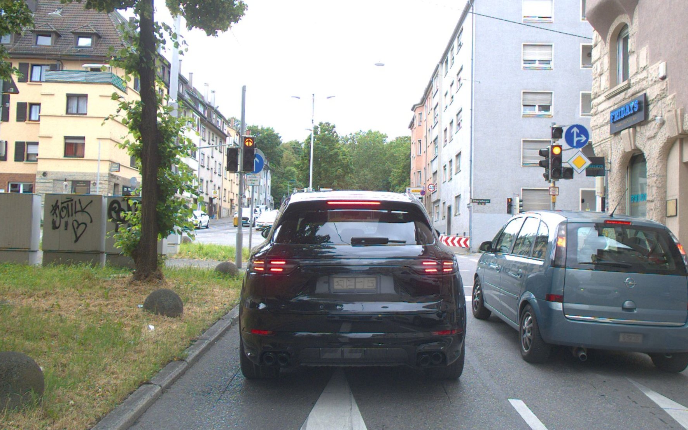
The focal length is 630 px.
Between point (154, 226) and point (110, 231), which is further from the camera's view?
point (110, 231)

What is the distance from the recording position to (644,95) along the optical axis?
47.8ft

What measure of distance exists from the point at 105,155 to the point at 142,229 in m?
39.1

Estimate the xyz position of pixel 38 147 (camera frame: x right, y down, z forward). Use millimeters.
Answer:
(-24119, -5095, 50160)

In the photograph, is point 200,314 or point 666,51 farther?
point 666,51

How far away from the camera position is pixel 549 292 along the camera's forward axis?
626 centimetres

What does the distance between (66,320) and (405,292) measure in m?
4.10

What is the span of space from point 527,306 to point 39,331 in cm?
503

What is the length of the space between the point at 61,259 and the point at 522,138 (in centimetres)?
2891

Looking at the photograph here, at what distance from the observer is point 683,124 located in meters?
13.0

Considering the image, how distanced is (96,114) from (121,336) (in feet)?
145

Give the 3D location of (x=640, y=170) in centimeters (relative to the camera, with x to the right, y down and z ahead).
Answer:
(768, -110, 1605)

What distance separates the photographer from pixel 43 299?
861 cm

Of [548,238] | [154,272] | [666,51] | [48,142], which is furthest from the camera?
[48,142]

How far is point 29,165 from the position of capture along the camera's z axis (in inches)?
1963

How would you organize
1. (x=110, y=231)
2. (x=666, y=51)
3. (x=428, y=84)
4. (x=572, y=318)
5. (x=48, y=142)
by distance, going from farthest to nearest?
1. (x=428, y=84)
2. (x=48, y=142)
3. (x=666, y=51)
4. (x=110, y=231)
5. (x=572, y=318)

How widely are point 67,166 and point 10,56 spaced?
3963cm

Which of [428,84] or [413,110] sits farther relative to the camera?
[413,110]

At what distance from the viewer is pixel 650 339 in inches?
239

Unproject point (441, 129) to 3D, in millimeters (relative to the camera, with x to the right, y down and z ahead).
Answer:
(7854, -6574, 50273)

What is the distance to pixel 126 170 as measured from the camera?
50.2 metres

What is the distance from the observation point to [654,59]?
14358 millimetres

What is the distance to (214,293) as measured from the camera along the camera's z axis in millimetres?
9913
